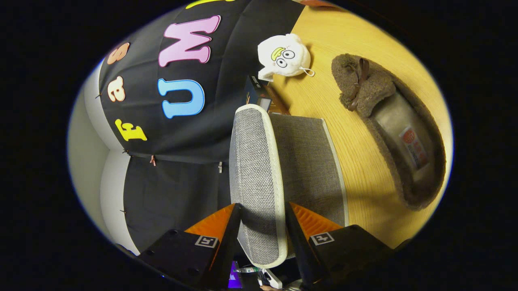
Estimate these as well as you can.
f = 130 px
Prompt: How far does the white plush toy seen at <285, 57> lie from the point of view of this shot? (Unit: millimetres) No need to be exact. Just the number.
Response: 238

Prompt: Would you say point <168, 115> lies more than 400 millimeters from where the camera is?
Response: yes

Prompt: Is the grey woven storage box lid seen at <256, 178> nearer to the point the photo was taken from than the dark small box seen at <259, 91>?
Response: yes

Prompt: Which one is farther, camera-wise: point <213, 63> or point <194, 187>?
Response: point <194, 187>

Prompt: Does point <270, 191> sit beyond the 66 millimeters mark from the camera?
Response: yes

Prompt: I'm wondering how far the white plush toy seen at <285, 57> is from point <270, 191>. (Unit: millimetres) No need to be exact. Just the number.
Response: 329

Prompt: What's the as-the-crow-flies distance from the dark small box seen at <259, 91> to the grey woven storage box lid seen at <256, 178>? (Unit: millimetres) No need to be exact. Just the number.
Response: 315

Prompt: Depth of point <232, 72> from the viewer? (Unit: millimetres) No need to be exact. Just the number.
Response: 578

